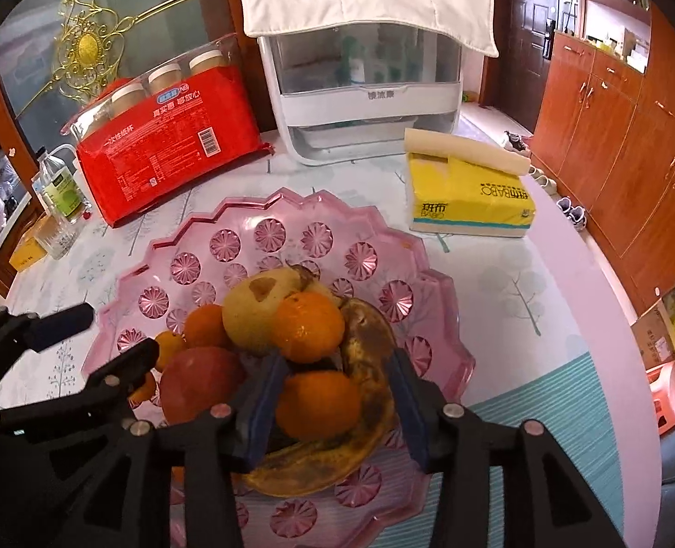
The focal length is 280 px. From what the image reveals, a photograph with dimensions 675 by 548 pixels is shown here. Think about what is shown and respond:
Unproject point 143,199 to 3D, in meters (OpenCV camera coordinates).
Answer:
(-0.290, -0.114, 0.341)

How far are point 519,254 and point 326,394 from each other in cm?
25.3

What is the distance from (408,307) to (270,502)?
6.10 inches

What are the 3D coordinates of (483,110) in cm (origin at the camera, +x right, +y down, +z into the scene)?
(148.9, -168.9, 224.5)

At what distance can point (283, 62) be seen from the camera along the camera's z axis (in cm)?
24.6

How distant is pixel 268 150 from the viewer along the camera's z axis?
418 mm

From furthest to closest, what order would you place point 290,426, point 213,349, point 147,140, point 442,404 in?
point 147,140, point 213,349, point 290,426, point 442,404

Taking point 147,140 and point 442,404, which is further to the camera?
point 147,140

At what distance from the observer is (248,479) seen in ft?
0.391

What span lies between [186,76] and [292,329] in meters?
0.406

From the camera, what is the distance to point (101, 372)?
0.083 metres

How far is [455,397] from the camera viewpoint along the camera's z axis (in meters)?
0.127

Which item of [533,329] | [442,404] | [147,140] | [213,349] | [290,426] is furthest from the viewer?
[147,140]

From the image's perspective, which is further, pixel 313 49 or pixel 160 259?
pixel 313 49

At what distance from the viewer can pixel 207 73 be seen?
296 mm

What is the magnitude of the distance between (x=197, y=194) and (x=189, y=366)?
12.09 inches

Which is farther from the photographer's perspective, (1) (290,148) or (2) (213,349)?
(1) (290,148)

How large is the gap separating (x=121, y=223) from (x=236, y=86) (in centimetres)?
28.8

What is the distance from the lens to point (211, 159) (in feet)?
1.186

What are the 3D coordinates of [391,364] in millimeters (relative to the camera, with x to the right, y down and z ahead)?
(22, 37, 109)

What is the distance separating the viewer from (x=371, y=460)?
0.438 feet

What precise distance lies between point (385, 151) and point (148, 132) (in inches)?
13.61

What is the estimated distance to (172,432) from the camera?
6.2cm
